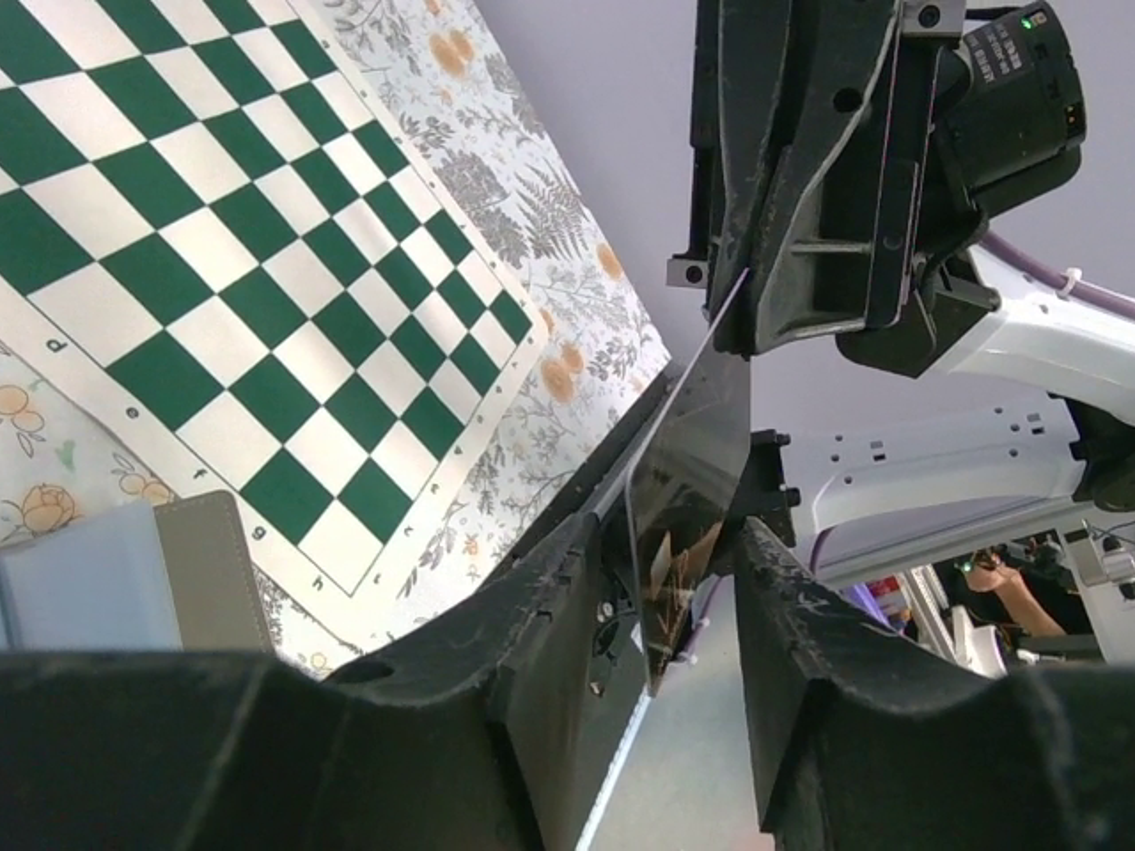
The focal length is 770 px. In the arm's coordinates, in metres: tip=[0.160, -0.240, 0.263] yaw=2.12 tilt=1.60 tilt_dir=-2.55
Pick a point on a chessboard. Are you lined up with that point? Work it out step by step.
Chessboard: at (197, 234)
Spot straight below the gripper: (44, 772)
Gap right in the picture ≈ -0.060 m, ignoring height (the point only appears right of the landing spot because of the viewpoint)
Gap up in the picture ≈ 0.242 m
Picture right, in the arm's axes = (cos(yaw), sin(yaw)) = (cos(2.12), sin(2.12)) = (-0.522, 0.853)
Picture up, in the arm's axes = (-sin(yaw), cos(yaw)) = (-0.853, -0.522)
Move = gap right × picture right + gap up × picture up = -0.060 × (-0.522, 0.853) + 0.242 × (-0.853, -0.522) = (-0.175, -0.178) m
Goal = tip + move = (0.160, -0.240) + (-0.175, -0.178) = (-0.015, -0.418) m
Distance to move = √((-0.175)² + (-0.178)²) = 0.250 m
Lined up (within 0.02 m)? 0.250 ≥ 0.02, so no
